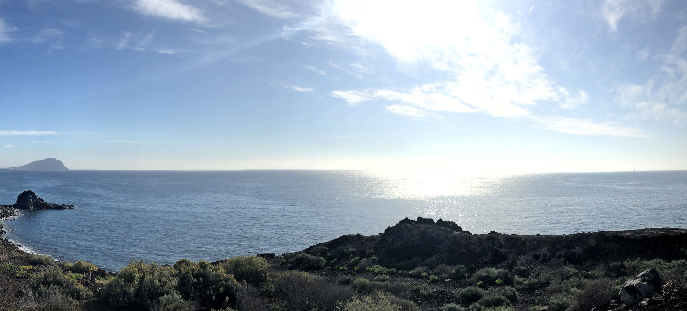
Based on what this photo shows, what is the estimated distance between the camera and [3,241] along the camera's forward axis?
109ft

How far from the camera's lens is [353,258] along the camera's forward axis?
79.6ft

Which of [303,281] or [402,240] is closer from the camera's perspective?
[303,281]

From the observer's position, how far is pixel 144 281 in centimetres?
1185

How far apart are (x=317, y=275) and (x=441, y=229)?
1031cm

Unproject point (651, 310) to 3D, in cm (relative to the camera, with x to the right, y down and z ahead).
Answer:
(688, 358, 937)

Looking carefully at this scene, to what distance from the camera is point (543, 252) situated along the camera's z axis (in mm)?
22246

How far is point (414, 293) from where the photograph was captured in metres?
16.2

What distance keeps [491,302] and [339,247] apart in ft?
46.1

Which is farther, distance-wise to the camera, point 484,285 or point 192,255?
point 192,255

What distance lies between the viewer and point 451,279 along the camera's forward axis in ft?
64.4

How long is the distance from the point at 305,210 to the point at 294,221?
45.7 feet

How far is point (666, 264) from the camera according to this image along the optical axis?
686 inches

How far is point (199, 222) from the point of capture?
5065 cm

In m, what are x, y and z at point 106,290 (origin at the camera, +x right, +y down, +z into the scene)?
(-8.25, 4.72, 11.69)

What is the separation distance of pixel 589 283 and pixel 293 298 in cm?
922

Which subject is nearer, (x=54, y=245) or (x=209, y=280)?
(x=209, y=280)

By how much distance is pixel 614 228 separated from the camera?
162 feet

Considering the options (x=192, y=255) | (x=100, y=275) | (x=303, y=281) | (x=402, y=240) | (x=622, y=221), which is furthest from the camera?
(x=622, y=221)

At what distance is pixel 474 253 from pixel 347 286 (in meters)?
11.0

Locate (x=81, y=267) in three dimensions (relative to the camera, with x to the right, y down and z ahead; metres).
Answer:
(-14.00, 6.04, 17.83)

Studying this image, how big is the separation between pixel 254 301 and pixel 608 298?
1032cm

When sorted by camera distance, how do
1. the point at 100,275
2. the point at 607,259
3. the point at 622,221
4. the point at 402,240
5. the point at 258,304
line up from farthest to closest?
the point at 622,221, the point at 402,240, the point at 607,259, the point at 100,275, the point at 258,304
